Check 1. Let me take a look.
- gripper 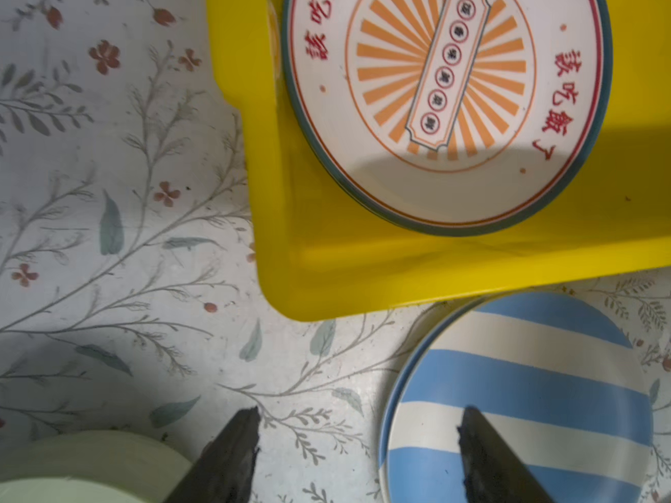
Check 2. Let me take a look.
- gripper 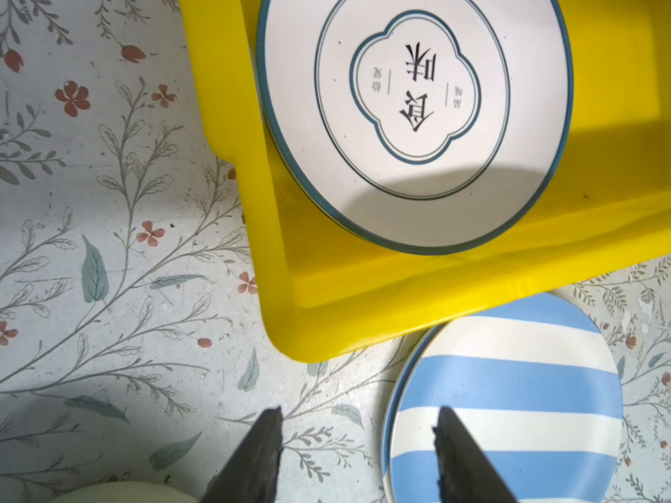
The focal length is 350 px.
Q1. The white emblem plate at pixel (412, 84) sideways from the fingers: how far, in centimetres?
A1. 4 cm right

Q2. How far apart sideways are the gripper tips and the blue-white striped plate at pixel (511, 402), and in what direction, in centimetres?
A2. 12 cm right

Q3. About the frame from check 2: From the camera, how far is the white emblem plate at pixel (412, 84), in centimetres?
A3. approximately 22 cm

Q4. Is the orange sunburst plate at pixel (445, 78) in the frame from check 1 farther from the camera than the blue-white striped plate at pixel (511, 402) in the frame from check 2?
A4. no

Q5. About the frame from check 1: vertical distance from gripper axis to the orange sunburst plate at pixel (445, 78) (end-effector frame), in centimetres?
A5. 7 cm up

